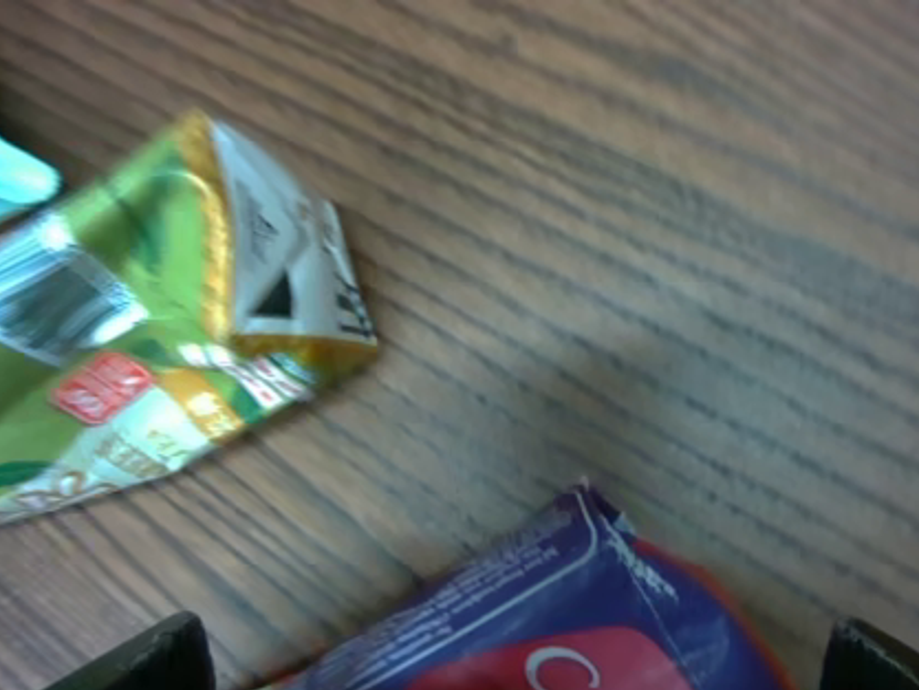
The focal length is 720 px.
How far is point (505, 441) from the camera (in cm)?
16.0
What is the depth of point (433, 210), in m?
0.165
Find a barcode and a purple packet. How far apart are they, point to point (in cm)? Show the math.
Barcode: pixel (40, 296), depth ≈ 10.9 cm
Purple packet: pixel (569, 673), depth ≈ 10.0 cm
Offset across the image ≈ 9.7 cm
Depth offset = 10.9 - 10.0 = 0.9 cm
Distance = √(offset across the image² + depth offset²) = √(9.7² + 0.9²) = 9.7 cm
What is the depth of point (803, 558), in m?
0.151
